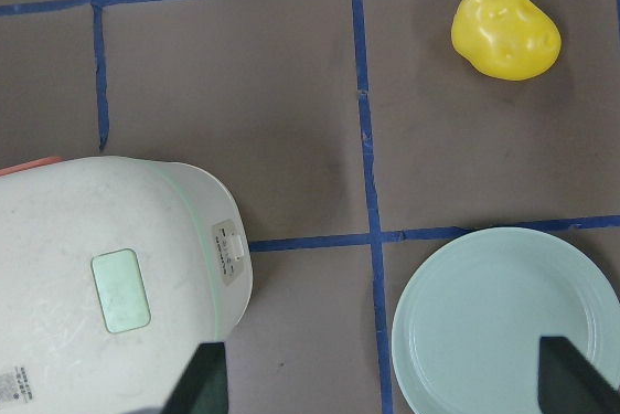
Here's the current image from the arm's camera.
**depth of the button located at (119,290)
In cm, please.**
28.7 centimetres from the camera.

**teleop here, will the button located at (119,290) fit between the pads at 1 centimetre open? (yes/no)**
no

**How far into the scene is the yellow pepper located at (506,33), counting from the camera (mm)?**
Its depth is about 418 millimetres.

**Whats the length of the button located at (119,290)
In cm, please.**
Maybe 4.5 centimetres.

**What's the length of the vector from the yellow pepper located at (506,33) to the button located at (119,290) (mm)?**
It's about 341 millimetres.

